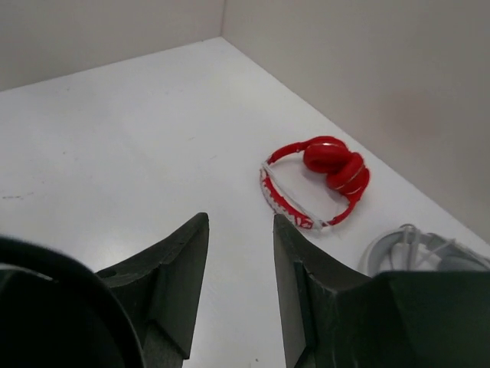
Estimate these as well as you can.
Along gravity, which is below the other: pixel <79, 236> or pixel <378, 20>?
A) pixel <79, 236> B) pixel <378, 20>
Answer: A)
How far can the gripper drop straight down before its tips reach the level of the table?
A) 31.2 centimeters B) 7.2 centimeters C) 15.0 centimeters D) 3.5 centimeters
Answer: A)
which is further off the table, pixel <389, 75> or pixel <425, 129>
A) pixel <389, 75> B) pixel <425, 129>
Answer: A)
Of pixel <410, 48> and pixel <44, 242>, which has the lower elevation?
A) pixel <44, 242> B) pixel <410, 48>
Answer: A)
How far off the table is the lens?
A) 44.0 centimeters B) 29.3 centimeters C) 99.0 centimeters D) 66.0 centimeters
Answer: A)
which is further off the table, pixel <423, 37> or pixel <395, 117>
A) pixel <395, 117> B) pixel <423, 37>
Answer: B)
